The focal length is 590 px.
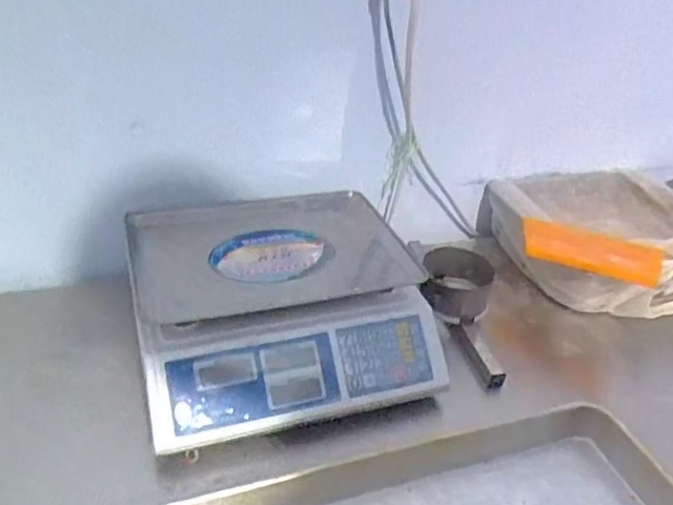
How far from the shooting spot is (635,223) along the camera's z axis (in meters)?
0.98

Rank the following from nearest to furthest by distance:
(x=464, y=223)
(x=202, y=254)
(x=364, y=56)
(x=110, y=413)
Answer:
1. (x=110, y=413)
2. (x=202, y=254)
3. (x=364, y=56)
4. (x=464, y=223)

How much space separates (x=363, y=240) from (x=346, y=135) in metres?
0.23

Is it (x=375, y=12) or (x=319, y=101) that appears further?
(x=319, y=101)

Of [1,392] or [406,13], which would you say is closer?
[1,392]

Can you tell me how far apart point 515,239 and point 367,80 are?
1.276 feet

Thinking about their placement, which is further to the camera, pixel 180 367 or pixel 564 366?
pixel 564 366

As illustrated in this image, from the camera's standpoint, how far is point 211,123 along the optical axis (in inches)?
32.25

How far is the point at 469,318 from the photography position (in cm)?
80.4

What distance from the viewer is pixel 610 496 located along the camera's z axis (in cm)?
62.7

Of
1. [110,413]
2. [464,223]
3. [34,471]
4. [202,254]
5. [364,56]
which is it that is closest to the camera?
[34,471]

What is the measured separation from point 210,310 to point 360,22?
1.446ft

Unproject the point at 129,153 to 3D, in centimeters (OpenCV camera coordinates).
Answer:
(-27.7, -13.3, 79.3)

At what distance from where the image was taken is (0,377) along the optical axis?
0.69 m

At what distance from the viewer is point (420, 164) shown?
929mm

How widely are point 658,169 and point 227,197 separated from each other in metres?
0.79

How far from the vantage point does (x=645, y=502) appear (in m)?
0.63

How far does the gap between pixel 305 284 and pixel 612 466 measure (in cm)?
39.8

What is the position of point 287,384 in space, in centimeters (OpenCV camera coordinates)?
(-5.3, 14.3, 64.0)

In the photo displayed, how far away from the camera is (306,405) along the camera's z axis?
0.64 meters

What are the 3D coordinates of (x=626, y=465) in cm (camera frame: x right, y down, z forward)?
(31.9, 23.5, 65.1)

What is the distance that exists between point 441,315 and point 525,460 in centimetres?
21.6

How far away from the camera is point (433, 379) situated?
0.69 m
